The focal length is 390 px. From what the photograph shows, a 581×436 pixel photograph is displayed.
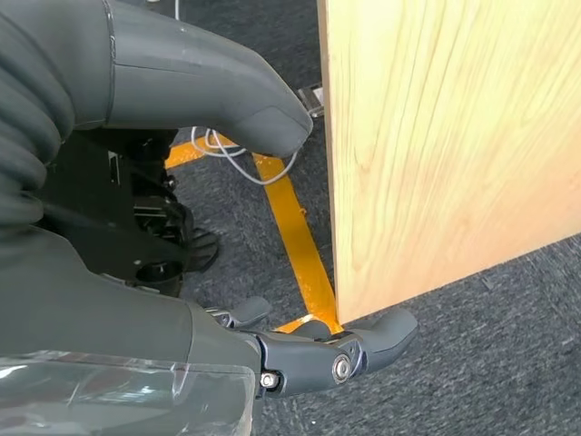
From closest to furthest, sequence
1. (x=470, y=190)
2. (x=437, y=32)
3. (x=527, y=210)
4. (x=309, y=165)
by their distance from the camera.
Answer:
(x=437, y=32)
(x=470, y=190)
(x=527, y=210)
(x=309, y=165)

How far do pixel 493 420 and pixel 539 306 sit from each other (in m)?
0.224

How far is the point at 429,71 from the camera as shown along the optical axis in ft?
0.831

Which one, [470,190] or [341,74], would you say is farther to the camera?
[470,190]

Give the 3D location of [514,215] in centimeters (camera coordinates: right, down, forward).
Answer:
(31.8, -0.3, 53.5)

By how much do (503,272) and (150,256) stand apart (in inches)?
25.50

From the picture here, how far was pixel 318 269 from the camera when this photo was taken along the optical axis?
2.546 feet

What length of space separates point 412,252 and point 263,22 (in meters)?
0.942

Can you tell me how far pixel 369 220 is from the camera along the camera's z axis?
0.403 metres

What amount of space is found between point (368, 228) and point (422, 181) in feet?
0.260

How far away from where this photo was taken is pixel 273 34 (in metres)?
1.144

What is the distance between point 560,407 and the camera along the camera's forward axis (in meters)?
0.608

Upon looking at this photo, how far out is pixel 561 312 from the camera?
0.679 meters

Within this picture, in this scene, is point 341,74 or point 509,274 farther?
point 509,274

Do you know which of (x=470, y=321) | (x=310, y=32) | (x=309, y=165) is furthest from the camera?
(x=310, y=32)

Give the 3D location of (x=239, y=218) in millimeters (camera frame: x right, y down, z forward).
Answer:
(-109, 1, 854)

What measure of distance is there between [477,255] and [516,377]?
0.220 meters

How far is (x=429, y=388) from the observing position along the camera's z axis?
64.8 cm

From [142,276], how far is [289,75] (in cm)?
78.7

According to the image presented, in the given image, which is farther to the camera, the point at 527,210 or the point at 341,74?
the point at 527,210

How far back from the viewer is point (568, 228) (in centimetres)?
68.6

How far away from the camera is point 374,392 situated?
0.656m

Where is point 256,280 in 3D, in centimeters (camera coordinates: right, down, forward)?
(-6.6, 12.4, 78.2)
